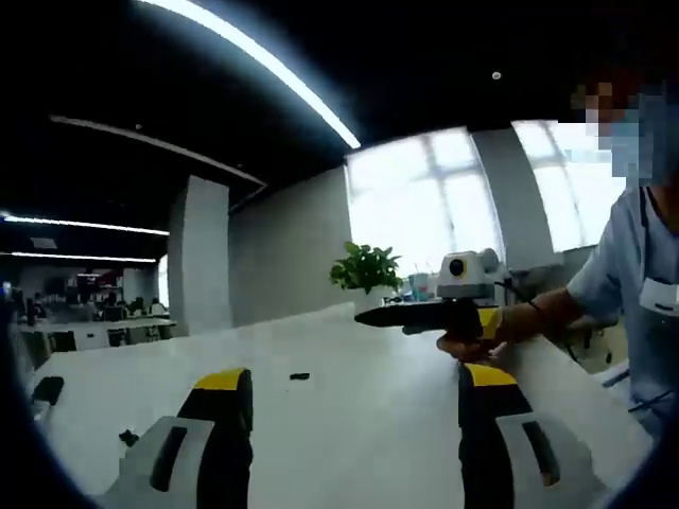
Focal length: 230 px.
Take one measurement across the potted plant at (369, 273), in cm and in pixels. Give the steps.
Physical span ≈ 34.4 cm
Edges: (345, 243), (387, 296)
Span in pixels = sqrt((387 - 345)^2 + (296 - 243)^2) = 68 px
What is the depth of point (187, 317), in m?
2.159
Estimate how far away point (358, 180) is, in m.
2.762
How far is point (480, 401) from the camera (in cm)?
6.7
